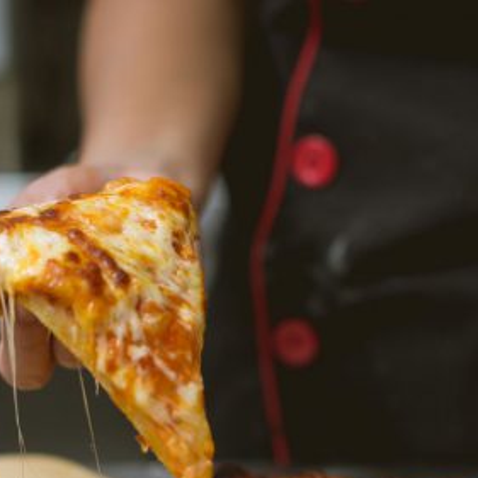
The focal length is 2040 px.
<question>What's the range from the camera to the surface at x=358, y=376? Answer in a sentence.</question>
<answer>In this image, the depth of the surface at x=358, y=376 is roughly 92.0 centimetres.</answer>
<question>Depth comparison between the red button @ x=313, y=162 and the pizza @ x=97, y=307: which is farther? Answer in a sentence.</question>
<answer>Of the red button @ x=313, y=162 and the pizza @ x=97, y=307, the one farther from the camera is the red button.</answer>
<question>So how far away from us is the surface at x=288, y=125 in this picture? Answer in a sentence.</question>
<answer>The camera depth at the surface at x=288, y=125 is 91.1 centimetres.</answer>
